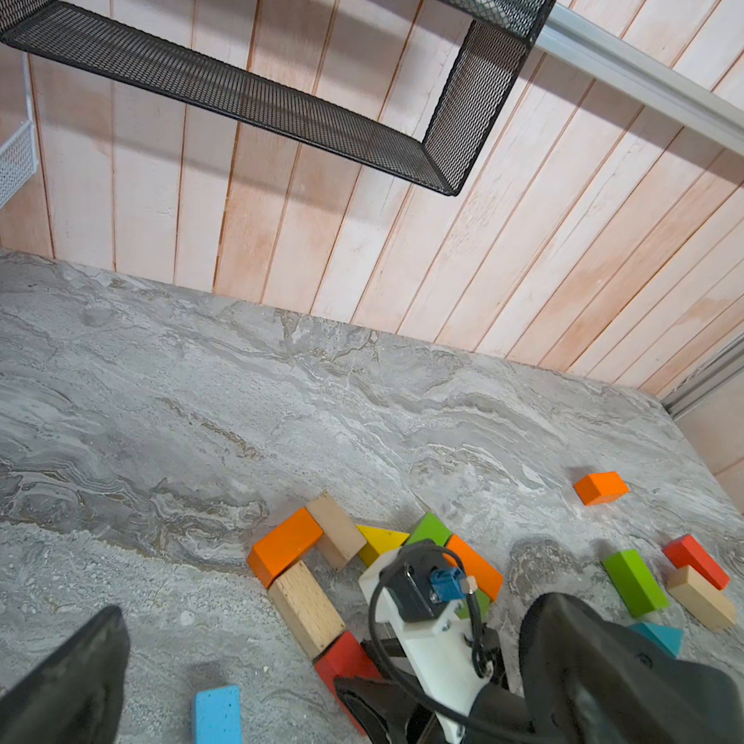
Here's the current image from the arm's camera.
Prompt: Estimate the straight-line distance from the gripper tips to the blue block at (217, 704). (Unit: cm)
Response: roughly 24.0 cm

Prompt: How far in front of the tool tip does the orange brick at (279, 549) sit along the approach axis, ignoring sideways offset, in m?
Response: 0.186 m in the pointing direction.

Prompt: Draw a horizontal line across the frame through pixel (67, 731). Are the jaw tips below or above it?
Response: The jaw tips appear above pixel (67, 731) in the frame.

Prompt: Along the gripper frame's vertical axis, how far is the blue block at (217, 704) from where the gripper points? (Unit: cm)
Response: The TCP, moving up or down in gripper coordinates to center on the blue block at (217, 704), needs to go 20.9 cm down.

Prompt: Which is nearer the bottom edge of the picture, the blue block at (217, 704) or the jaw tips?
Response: The blue block at (217, 704) is nearer the bottom of the picture than the jaw tips.

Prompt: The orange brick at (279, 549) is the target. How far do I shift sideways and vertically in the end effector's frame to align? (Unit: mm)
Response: Go 44 mm to the left and 184 mm down.

